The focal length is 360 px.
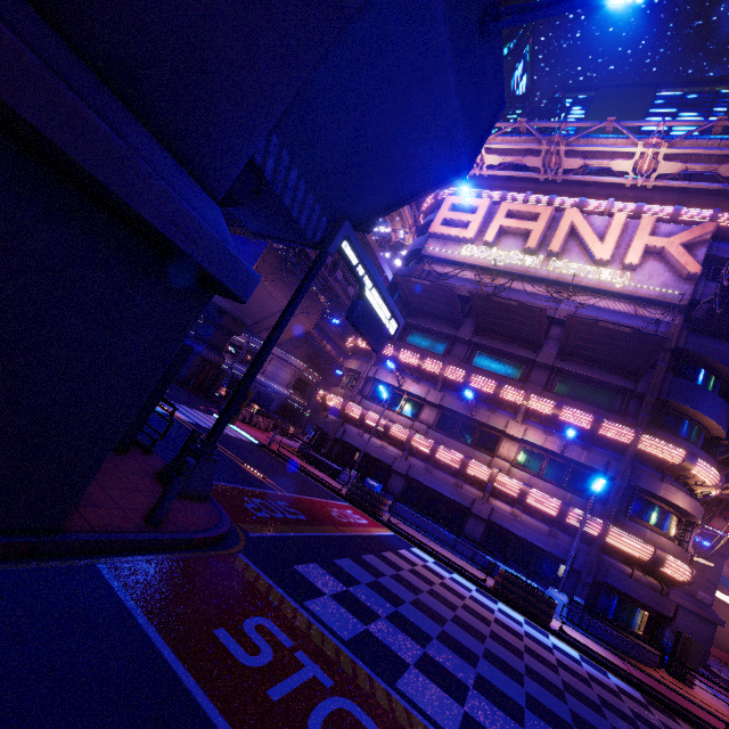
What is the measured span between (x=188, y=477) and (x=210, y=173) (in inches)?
223

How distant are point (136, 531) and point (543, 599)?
14.9m

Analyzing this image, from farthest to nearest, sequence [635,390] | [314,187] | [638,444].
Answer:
[635,390] → [638,444] → [314,187]

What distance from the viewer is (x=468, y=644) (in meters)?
8.20

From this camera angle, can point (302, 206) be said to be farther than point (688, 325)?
No

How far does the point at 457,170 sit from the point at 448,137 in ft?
3.47

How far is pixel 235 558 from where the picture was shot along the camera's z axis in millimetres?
6375

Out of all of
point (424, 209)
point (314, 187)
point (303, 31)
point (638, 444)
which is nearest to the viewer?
point (303, 31)

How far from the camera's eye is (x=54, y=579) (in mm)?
3855

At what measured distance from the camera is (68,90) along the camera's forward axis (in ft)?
9.68

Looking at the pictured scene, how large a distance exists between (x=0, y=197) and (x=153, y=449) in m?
7.56

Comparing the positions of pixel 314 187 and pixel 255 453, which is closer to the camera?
pixel 314 187

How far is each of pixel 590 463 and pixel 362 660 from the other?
17466 millimetres

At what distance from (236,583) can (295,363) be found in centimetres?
4790

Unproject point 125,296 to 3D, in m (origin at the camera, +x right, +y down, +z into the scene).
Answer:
(-2.64, -0.75, 4.04)

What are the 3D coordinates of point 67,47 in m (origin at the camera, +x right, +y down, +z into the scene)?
(-2.70, -2.88, 3.31)

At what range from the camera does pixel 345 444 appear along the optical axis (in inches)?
963

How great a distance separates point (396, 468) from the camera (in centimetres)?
2189

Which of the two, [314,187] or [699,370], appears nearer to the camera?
[314,187]

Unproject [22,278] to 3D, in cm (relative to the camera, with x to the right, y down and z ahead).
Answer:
(-309, -78, 329)

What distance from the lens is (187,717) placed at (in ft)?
10.4

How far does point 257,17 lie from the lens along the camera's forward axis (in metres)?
4.64

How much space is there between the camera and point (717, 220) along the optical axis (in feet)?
66.1
